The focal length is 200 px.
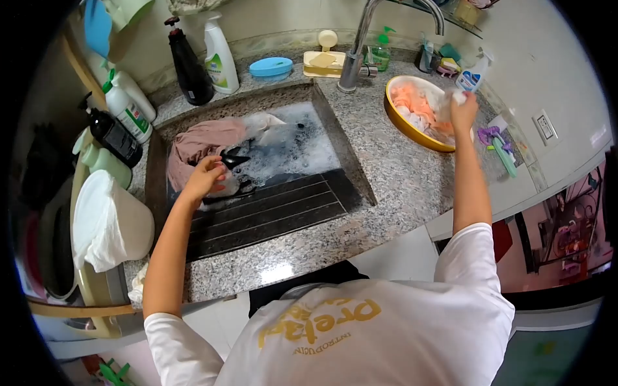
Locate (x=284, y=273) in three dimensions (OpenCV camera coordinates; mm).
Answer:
(-43, 139, 324)

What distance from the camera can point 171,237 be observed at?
0.259 m

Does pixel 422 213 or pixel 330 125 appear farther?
pixel 330 125

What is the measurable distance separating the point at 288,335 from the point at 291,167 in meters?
0.397

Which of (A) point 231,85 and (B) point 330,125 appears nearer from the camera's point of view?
(A) point 231,85

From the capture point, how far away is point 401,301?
21.0 cm

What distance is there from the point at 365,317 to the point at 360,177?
0.309 metres

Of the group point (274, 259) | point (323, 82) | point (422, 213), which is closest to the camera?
point (274, 259)

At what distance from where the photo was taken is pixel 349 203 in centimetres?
41.8

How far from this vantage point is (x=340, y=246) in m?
0.348

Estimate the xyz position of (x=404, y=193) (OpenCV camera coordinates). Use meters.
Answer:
(0.203, 0.001, 0.393)

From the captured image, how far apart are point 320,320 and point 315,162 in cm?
39.1

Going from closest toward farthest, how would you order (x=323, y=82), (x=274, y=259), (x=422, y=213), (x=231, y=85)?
1. (x=274, y=259)
2. (x=422, y=213)
3. (x=231, y=85)
4. (x=323, y=82)

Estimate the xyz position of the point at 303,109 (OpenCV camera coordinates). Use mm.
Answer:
(-19, -263, 593)

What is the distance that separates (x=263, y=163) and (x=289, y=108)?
0.208 metres

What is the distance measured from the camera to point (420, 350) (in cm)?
12.4

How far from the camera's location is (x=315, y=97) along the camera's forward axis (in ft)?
1.855

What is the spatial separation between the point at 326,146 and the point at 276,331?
0.465 meters

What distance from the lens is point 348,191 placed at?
451 mm

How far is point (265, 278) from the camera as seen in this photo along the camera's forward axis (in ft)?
1.047

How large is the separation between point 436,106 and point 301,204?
0.484m

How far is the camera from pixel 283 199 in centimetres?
45.8

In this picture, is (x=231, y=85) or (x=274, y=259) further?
(x=231, y=85)
